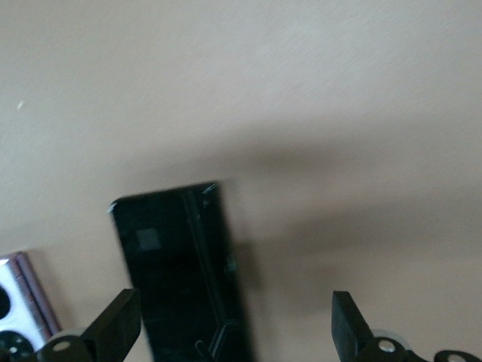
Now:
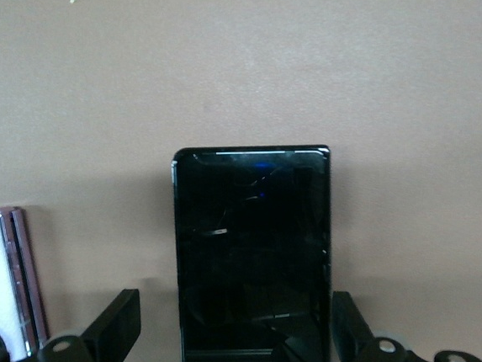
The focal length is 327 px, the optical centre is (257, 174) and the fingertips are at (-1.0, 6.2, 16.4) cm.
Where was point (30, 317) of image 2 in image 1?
[45, 323]
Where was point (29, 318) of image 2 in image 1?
[44, 324]
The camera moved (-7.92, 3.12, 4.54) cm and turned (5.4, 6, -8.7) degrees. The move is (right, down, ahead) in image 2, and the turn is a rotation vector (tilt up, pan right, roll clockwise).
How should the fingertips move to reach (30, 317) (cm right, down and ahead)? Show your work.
Same point in image 1: (45, 323)
Lens distortion: small
Without the rotation = (45, 323) rotated by (-5.4, -6, 8.7) degrees = (-45, 335)
Parallax in x = -45 - 30 = -75 px
Pixels from centre = -45 - 257 = -302 px
Depth = (focal length * move right - pixels from centre * move ahead) / parallax = (327 * (-7.92) - (-302) * 4.54) / (-75) = (-2589.84 - (-1371.08)) / (-75) = -1218.76 / (-75) = 16.3 cm
Right of the camera = (x - centre x) * depth / focal length = (30 - 257) * 16.3 / 327 = -11.3 cm
Down from the camera = (y - centre y) * depth / focal length = (317 - 174) * 16.3 / 327 = 7.1 cm
From the fingertips = (right, down, depth) - fingertips = (-11.3, 7.1, 16.3) - (-1.0, 6.2, 16.4) = (-10.3, 0.9, -0.1) cm
If I closed now, would that point be between the fingertips? no
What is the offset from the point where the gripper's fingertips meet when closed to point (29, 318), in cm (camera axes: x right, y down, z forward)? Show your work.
Same point in image 1: (44, 324)
Lens distortion: small
Without the rotation = (44, 324) rotated by (-5.4, -6, 8.7) degrees = (-47, 336)
Parallax in x = -47 - 29 = -76 px
Pixels from centre = -47 - 257 = -304 px
Depth = (focal length * move right - pixels from centre * move ahead) / parallax = (327 * (-7.92) - (-304) * 4.54) / (-76) = (-2589.84 - (-1380.16)) / (-76) = -1209.68 / (-76) = 15.9 cm
Right of the camera ≈ -11.2 cm
Down from the camera ≈ 7.1 cm
From the fingertips = (right, down, depth) - fingertips = (-11.2, 7.1, 15.9) - (-1.0, 6.2, 16.4) = (-10.2, 0.9, -0.5) cm
If I closed now, would that point be between the fingertips? no
